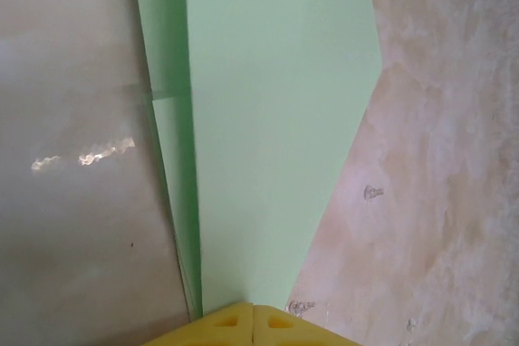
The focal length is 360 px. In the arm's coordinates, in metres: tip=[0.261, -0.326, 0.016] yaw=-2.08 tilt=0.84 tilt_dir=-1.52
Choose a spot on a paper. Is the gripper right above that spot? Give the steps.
Paper: at (275, 127)
Going straight down, the gripper lands at: (243, 318)
Error right in the picture ≈ 0.010 m
Error up in the picture ≈ 0.052 m
Picture right, in the arm's axes = (cos(yaw), sin(yaw)) = (cos(-2.08), sin(-2.08)) = (-0.487, -0.873)
Picture up, in the arm's axes = (-sin(yaw), cos(yaw)) = (0.873, -0.487)
Move = error right * picture right + error up * picture up = 0.010 * (-0.487, -0.873) + 0.052 * (0.873, -0.487) = (0.041, -0.034) m
New position = tip + move = (0.261, -0.326) + (0.041, -0.034) = (0.302, -0.360) m
Length of the move = sqrt(0.041^2 + (-0.034)^2) = 0.053 m
Lined up (within 0.02 m)? 0.053 >= 0.02, so no
